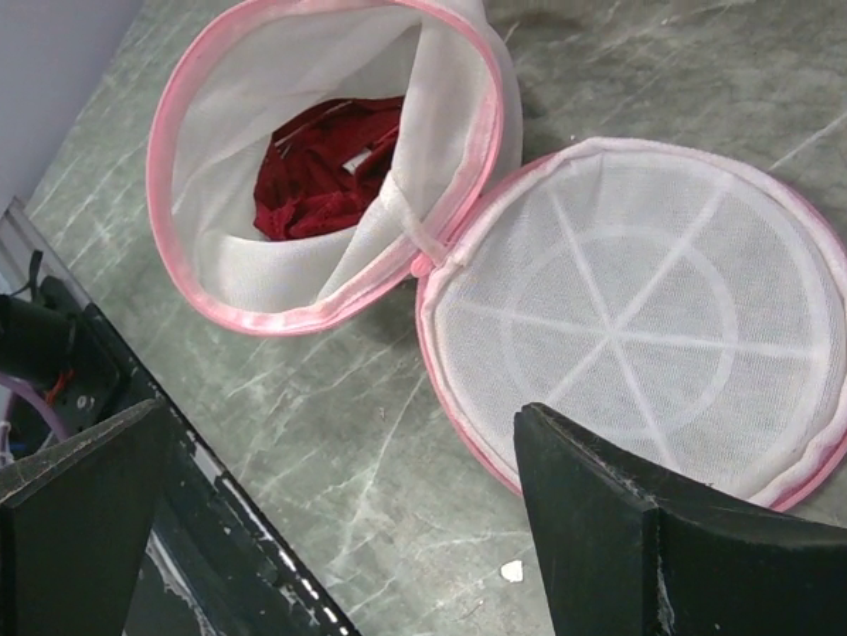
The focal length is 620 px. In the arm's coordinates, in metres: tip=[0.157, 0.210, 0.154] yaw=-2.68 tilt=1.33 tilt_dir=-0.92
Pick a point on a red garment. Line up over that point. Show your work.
Red garment: pixel (312, 138)
Where the gripper would land: (559, 491)
Offset right in the image ≈ -0.106 m
Offset up in the image ≈ 0.207 m
Image right, in the arm's axes = (cos(yaw), sin(yaw)) = (cos(-2.68), sin(-2.68)) = (-0.895, -0.445)
Image up, in the arm's axes = (-sin(yaw), cos(yaw)) = (0.445, -0.895)
Move = offset right * image right + offset up * image up = -0.106 * (-0.895, -0.445) + 0.207 * (0.445, -0.895) = (0.187, -0.138) m
Target = tip + move = (0.157, 0.210) + (0.187, -0.138) = (0.344, 0.072) m
Distance to move = sqrt(0.187^2 + (-0.138)^2) = 0.232 m
Lined up before the move (within 0.02 m)? 0.232 >= 0.02, so no
